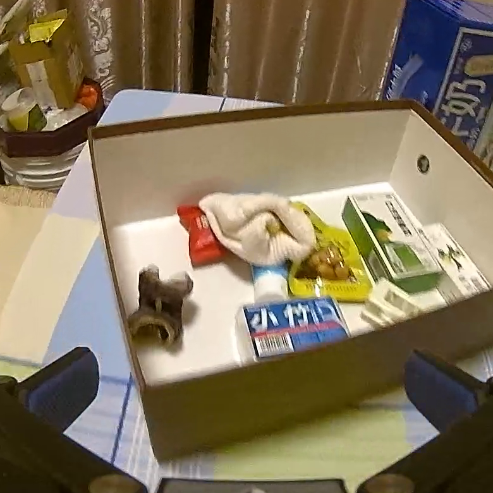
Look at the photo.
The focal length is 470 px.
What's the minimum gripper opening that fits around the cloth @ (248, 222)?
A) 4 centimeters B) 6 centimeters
B)
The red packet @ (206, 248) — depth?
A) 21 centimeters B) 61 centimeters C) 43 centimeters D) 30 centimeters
C)
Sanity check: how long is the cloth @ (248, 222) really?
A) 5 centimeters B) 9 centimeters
B)
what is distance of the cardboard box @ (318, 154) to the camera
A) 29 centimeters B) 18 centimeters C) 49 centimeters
C)
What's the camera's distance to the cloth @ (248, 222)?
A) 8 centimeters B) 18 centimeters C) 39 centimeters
C)
